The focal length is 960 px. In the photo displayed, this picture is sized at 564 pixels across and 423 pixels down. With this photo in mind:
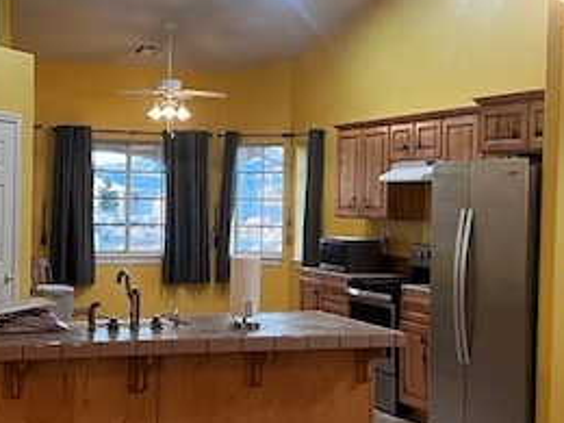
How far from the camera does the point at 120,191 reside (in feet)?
30.6

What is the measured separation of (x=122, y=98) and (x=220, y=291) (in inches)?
83.3

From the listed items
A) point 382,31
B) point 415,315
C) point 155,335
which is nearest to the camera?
point 155,335

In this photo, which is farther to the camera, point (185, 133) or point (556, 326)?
point (185, 133)

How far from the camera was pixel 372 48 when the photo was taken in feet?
25.9

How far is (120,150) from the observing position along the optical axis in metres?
9.31

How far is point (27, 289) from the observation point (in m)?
6.91

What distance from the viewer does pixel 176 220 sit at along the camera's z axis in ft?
30.3

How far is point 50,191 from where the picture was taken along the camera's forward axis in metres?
8.81

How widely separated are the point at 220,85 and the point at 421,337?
4.11m

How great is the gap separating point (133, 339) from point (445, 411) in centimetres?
234

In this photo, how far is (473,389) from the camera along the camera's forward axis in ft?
17.4

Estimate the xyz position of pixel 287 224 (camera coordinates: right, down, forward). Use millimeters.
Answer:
(45, 127, 9459)

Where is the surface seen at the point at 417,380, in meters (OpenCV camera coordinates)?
(0.88, 1.11, 6.38)

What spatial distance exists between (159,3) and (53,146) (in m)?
1.98

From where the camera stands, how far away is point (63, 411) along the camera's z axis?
3864 mm

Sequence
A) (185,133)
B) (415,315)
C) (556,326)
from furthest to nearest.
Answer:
(185,133) → (415,315) → (556,326)

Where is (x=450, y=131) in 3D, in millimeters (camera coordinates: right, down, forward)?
(1149, -554, 6732)

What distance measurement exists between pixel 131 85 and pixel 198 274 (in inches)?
76.2

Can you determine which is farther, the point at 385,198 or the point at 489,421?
the point at 385,198

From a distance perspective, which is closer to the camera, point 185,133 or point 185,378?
point 185,378

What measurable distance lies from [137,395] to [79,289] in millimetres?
5105

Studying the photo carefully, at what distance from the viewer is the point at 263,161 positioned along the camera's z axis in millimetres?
9518
